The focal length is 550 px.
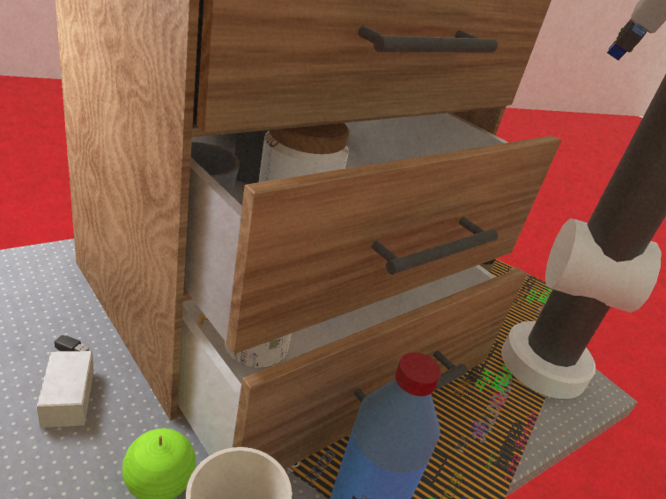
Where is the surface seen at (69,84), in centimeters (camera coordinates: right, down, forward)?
(-26.9, -16.9, 56.1)

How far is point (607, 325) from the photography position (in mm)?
1973

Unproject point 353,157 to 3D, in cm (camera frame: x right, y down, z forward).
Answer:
(2.9, -12.8, 76.1)

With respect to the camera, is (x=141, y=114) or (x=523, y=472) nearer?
(x=141, y=114)

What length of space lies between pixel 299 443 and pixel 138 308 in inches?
8.00

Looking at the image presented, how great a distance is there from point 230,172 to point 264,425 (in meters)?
0.217

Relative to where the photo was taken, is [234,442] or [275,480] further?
[234,442]

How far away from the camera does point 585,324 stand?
0.628 m

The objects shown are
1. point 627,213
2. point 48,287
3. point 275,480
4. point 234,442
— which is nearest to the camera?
point 275,480

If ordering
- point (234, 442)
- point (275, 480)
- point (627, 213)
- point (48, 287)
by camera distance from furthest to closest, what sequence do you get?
1. point (48, 287)
2. point (627, 213)
3. point (234, 442)
4. point (275, 480)

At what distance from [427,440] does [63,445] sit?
328mm

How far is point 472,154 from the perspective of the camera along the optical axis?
0.466 meters

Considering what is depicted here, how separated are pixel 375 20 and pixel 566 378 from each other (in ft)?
1.544

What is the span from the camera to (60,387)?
0.508m

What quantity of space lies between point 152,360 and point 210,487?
17.1 centimetres

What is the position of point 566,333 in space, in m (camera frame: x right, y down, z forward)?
(0.273, 0.098, 0.640)

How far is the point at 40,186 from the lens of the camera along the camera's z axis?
79.51 inches

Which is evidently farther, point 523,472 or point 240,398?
point 523,472

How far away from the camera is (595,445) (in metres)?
1.480

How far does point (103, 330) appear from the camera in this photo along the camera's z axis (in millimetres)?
620

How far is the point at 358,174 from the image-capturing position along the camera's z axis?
0.389 metres

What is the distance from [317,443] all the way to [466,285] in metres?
0.272

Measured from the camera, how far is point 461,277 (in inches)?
26.58
